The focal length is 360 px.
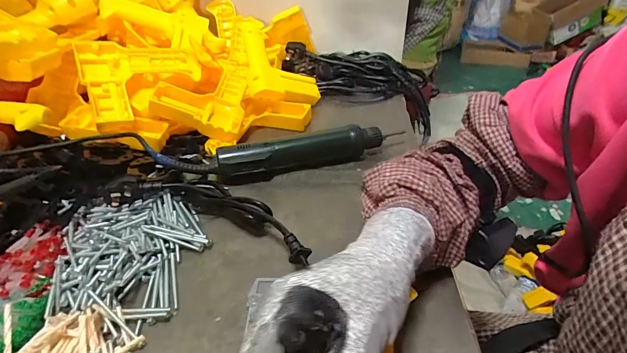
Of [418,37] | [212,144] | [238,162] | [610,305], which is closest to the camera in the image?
[610,305]

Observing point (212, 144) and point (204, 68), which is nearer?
point (212, 144)

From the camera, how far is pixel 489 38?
2.499 metres

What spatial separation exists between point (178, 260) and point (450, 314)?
24.8 cm

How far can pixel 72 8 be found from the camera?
0.485 metres

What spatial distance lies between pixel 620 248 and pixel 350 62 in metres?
0.495

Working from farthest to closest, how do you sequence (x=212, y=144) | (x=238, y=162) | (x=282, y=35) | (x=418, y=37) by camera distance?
(x=418, y=37) → (x=282, y=35) → (x=212, y=144) → (x=238, y=162)

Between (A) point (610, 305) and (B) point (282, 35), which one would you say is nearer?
(A) point (610, 305)

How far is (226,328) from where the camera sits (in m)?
0.292

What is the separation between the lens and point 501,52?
95.14 inches

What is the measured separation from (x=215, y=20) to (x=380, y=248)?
2.065 feet

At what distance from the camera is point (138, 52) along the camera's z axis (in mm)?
498

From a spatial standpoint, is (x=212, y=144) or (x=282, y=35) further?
(x=282, y=35)

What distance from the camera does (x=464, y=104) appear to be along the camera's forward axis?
199.0 cm

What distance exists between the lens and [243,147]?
435mm

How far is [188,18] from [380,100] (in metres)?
0.345

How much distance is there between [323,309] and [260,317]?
0.033 m

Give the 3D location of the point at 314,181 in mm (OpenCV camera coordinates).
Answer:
(1, 6, 439)

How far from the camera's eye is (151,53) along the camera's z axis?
1.661ft

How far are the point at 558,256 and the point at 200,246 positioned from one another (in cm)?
33.9

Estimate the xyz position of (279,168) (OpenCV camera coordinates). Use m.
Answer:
(-0.042, -0.010, 0.444)

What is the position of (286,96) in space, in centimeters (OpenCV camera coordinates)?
(-4.1, -12.3, 55.5)

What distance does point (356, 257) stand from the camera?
218mm
